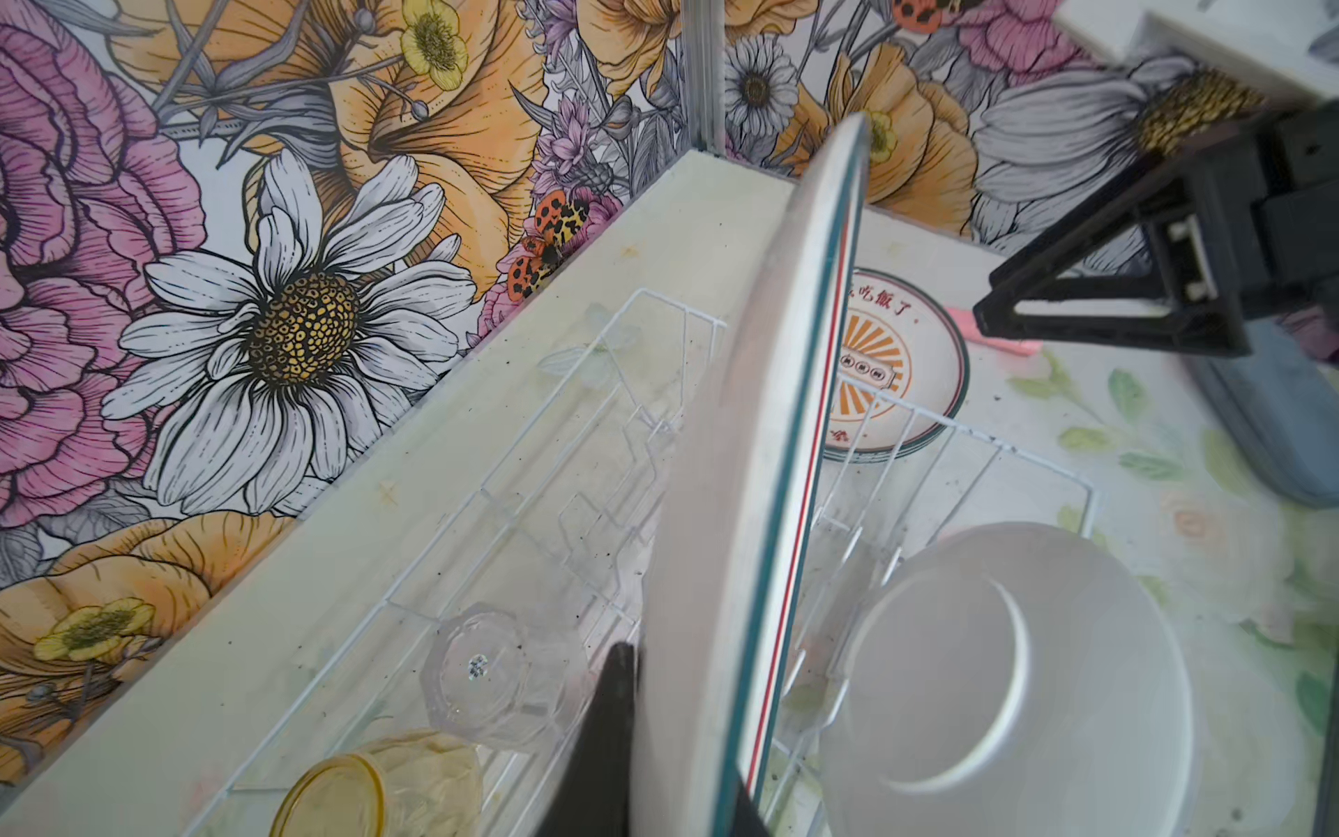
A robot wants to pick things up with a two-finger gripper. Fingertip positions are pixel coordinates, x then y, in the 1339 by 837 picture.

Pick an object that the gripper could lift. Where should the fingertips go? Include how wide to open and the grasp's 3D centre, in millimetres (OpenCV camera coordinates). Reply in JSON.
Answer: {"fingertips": [[478, 764], [523, 596]], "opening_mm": 87, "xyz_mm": [-93, 157, 293]}

